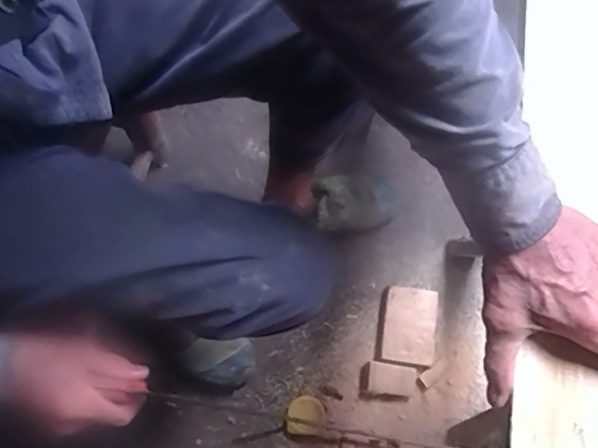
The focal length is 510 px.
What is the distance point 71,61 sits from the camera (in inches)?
17.90

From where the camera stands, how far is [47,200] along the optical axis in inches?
16.03

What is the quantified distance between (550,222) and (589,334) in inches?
3.07

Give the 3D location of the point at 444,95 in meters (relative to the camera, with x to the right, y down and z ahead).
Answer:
(0.087, -0.077, 0.301)

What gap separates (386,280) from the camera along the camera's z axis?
34.57 inches

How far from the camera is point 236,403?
2.675 ft

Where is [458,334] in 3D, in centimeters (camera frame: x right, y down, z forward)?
(26.8, 18.5, 85.6)

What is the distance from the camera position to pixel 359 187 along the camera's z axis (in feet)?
2.928

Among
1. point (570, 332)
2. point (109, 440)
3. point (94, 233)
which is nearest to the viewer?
point (570, 332)

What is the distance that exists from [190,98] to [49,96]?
16.2 cm

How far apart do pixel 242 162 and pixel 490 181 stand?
2.097 ft

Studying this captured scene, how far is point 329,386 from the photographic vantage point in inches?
32.41

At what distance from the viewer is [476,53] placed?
0.288 meters

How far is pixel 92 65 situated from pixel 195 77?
0.103m

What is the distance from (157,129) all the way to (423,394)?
603 mm

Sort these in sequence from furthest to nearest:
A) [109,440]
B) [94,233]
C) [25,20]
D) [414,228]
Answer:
[414,228]
[109,440]
[25,20]
[94,233]

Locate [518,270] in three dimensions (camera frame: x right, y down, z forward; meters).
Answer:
(0.152, 0.032, 0.351)

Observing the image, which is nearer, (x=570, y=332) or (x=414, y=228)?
(x=570, y=332)

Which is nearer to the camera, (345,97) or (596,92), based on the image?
(596,92)

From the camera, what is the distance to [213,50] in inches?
19.02

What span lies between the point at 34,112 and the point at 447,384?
2.312 feet

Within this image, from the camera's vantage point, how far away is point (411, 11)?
0.272 meters
